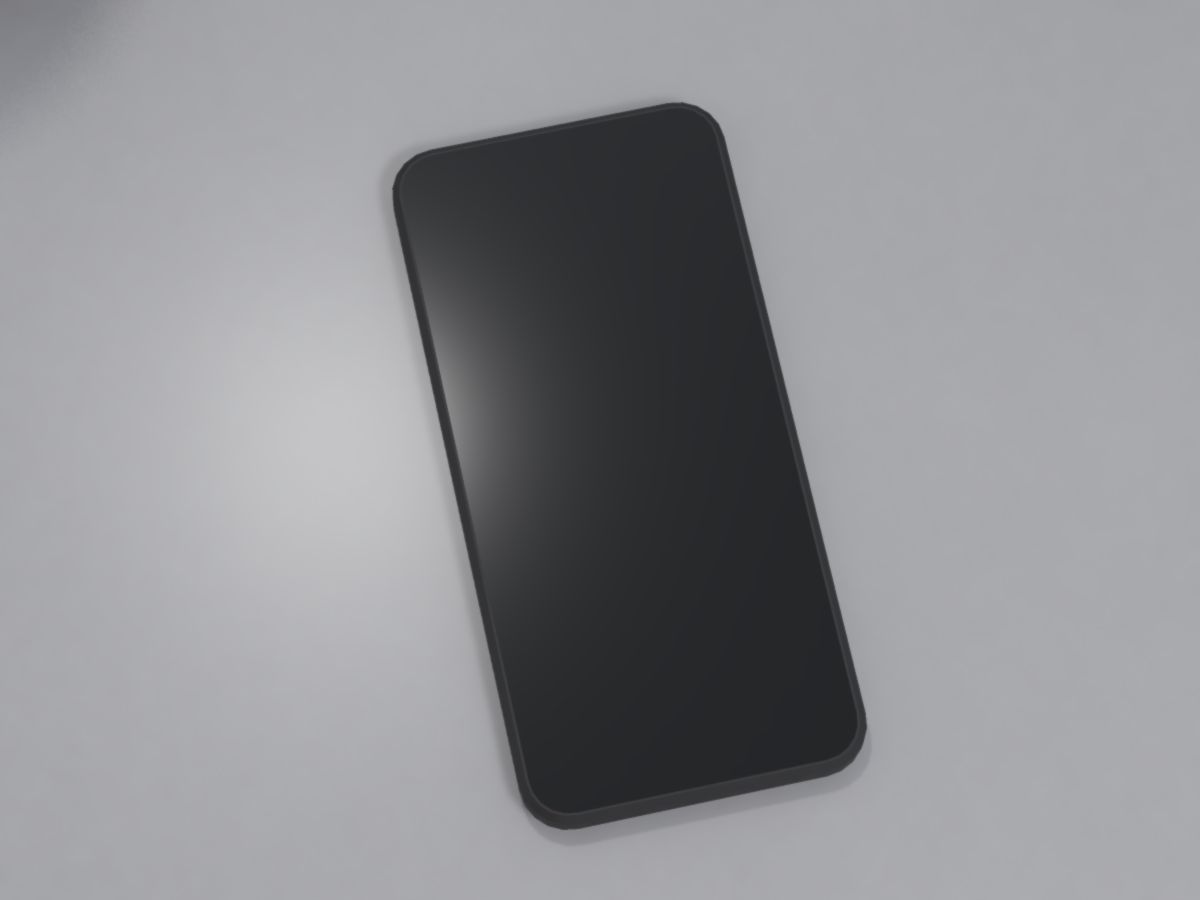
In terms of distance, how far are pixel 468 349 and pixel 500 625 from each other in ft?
0.19

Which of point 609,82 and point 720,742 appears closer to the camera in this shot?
point 720,742

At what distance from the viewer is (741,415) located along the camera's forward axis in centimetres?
78.0

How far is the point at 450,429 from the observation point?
77.8 cm

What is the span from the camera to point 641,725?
2.493 feet

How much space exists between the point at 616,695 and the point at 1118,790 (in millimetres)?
102

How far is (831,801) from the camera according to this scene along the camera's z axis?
2.508 feet

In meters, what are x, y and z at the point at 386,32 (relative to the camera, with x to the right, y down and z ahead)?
(-0.045, -0.089, 0.813)

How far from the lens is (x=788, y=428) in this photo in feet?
2.56

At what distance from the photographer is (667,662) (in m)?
0.76

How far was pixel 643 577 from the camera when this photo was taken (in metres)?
0.77

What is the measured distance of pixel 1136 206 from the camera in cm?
80.4

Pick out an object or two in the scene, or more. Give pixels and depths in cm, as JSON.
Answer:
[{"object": "phone", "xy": [626, 467], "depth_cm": 77.6}]

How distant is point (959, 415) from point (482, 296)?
10.1cm

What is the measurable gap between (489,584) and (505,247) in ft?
0.24

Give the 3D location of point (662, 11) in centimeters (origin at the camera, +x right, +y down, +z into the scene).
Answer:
(1.3, -9.3, 81.5)
